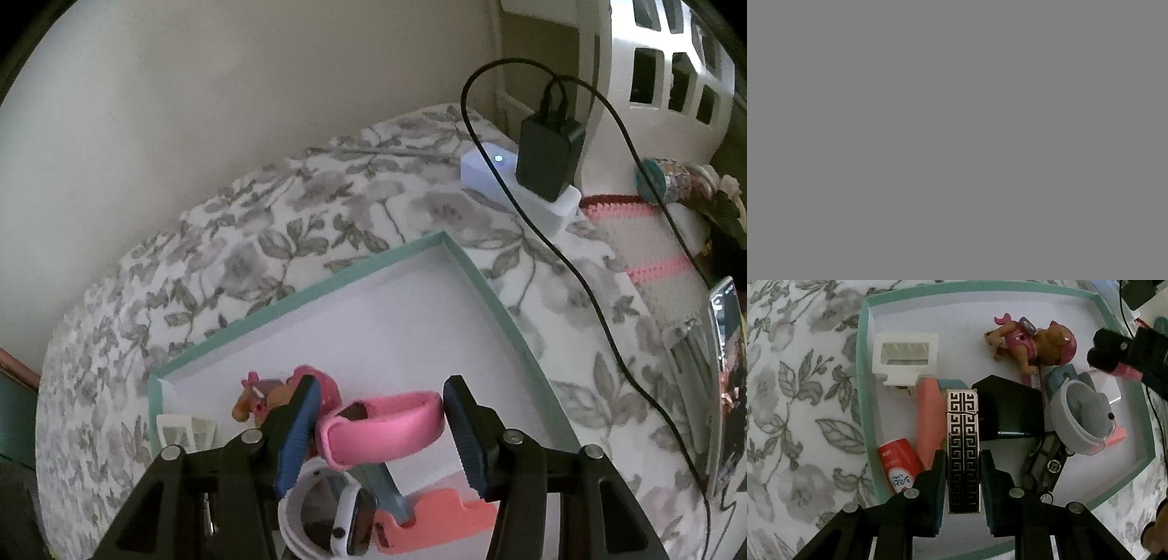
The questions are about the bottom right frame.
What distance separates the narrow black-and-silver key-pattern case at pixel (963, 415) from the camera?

Around 11.7 centimeters.

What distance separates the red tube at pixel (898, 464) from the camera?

Around 12.9 centimeters.

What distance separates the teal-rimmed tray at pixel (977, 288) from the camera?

Around 17.6 centimeters.

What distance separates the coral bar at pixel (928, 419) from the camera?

Around 13.8 centimeters.

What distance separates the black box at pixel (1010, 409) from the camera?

Around 13.1 centimeters.

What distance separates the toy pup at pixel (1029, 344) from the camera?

Around 15.4 centimeters.

